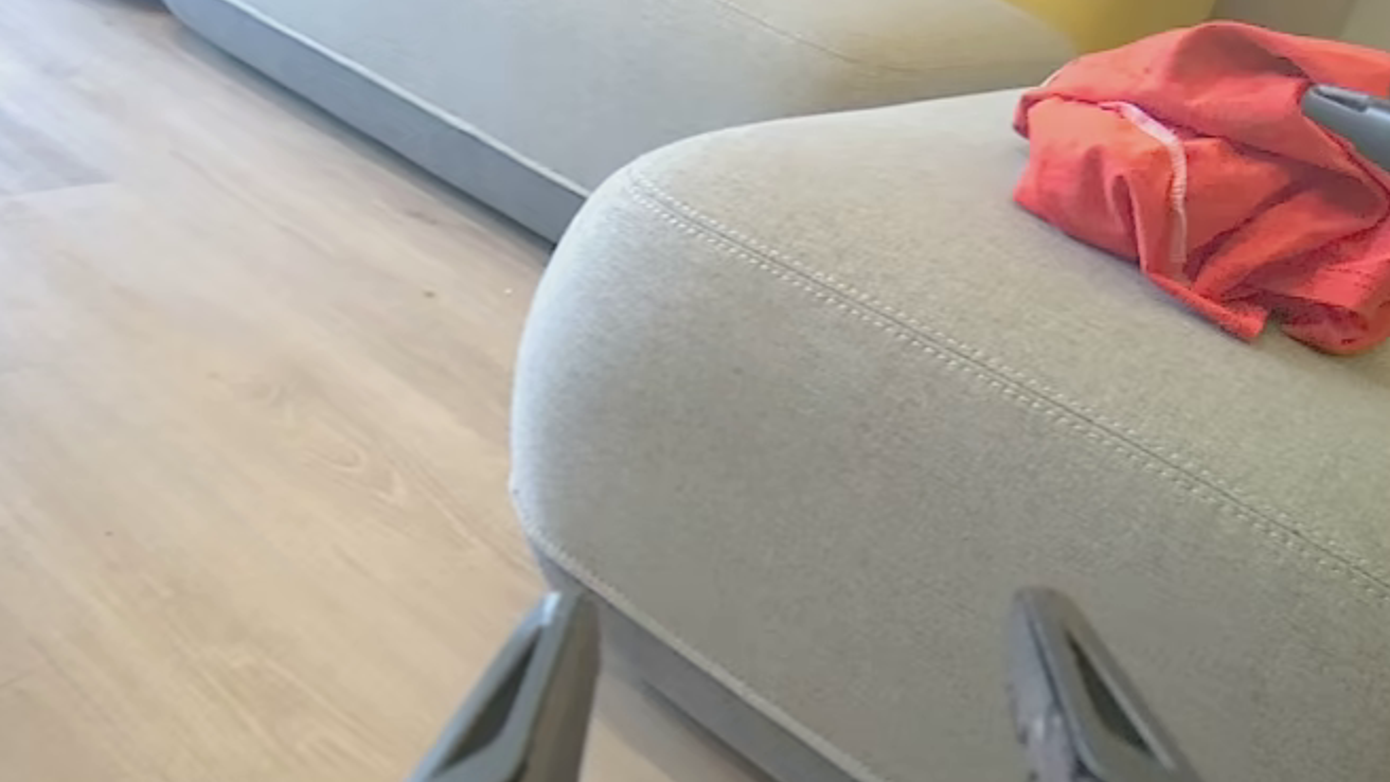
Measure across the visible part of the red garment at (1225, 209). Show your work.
True span ≈ 12.7 cm
Edges: (1206, 315), (1260, 28)
Span in the image = √((1260 − 1206)² + (315 − 28)²) = 292 px
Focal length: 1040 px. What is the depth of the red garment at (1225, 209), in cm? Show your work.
Distance from the camera = focal length × true span ÷ span in the image = 1040 × 12.7 ÷ 292 = 45.2 cm
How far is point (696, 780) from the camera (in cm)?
65.0
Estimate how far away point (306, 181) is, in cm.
115.3
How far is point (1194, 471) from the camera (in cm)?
41.6
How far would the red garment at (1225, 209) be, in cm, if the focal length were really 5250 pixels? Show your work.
Distance from the camera = focal length × true span ÷ span in the image = 5250 × 12.7 ÷ 292 = 228.3 cm
